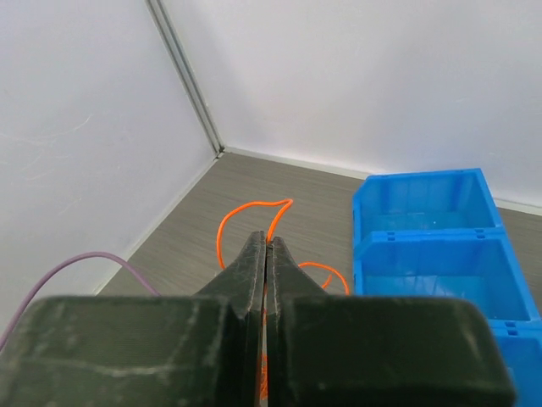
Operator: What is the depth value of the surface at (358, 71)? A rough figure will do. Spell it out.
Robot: Sixty-six centimetres
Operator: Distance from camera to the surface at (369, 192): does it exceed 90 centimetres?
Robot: No
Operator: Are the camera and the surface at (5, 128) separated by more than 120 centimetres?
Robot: No
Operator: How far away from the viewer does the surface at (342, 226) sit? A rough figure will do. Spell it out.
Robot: Seventy-three centimetres
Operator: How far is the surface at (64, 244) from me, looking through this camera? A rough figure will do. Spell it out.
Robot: Seventy-four centimetres
